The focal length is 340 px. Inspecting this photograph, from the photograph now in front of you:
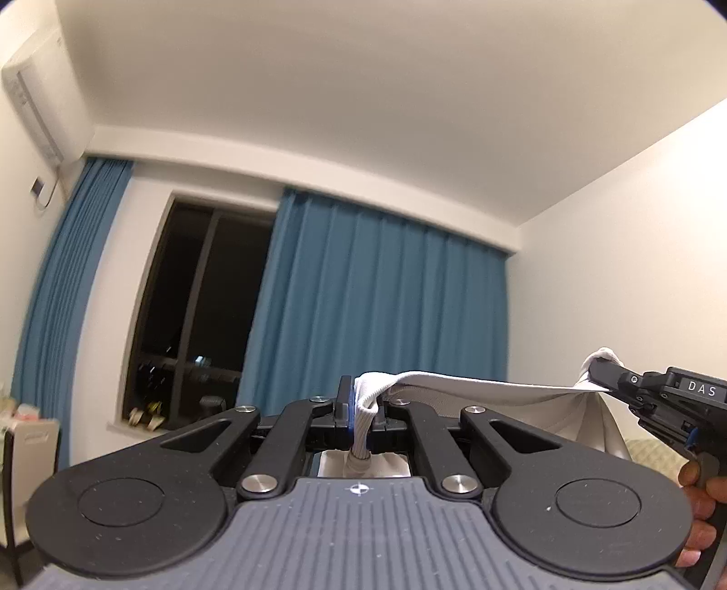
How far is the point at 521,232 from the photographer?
224.3cm

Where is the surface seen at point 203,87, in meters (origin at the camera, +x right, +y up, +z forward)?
(-0.805, 1.123, 1.369)

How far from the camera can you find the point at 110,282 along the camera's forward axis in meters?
1.57

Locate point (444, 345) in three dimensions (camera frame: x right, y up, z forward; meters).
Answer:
(0.525, -0.254, 2.047)

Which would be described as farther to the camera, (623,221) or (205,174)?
(205,174)

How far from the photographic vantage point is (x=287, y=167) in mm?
1842

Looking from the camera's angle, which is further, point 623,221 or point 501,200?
point 501,200

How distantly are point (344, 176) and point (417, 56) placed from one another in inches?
35.52

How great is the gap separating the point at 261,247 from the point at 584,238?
1.96 m

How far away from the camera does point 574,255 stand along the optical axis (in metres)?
1.74

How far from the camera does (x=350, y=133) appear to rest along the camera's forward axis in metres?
1.70

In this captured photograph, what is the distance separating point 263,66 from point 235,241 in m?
1.05

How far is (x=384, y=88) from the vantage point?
4.520ft

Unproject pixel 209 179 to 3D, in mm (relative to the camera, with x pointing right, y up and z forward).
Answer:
(-927, 777, 1871)

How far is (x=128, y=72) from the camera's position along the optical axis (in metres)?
1.17

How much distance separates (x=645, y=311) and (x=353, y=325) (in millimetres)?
1573

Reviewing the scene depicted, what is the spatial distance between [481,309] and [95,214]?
2550 millimetres

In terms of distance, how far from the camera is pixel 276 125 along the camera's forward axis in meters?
1.66

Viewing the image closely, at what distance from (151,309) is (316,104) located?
1473mm

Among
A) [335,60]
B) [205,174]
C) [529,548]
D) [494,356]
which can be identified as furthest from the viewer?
[494,356]

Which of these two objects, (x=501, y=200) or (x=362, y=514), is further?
(x=501, y=200)

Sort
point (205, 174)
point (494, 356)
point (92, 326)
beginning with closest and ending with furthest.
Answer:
point (92, 326)
point (205, 174)
point (494, 356)

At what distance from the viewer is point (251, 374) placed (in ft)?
5.26
